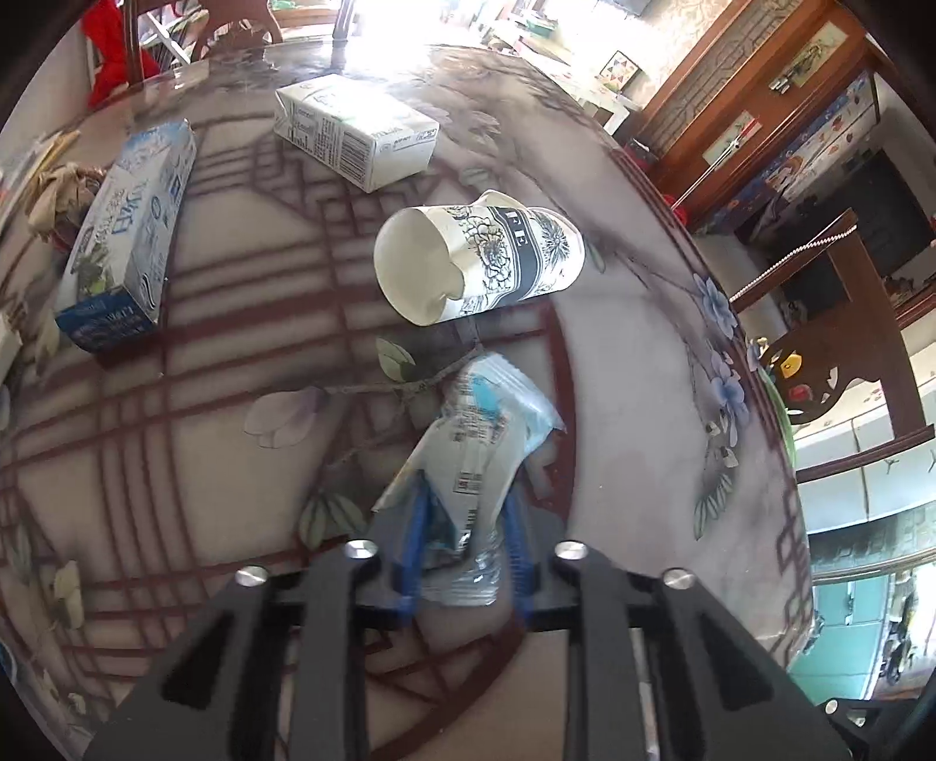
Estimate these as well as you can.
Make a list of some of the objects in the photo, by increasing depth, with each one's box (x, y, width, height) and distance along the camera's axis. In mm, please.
1. white paper cup: [374, 190, 211, 135], 132 mm
2. white carton: [274, 74, 165, 119], 144 mm

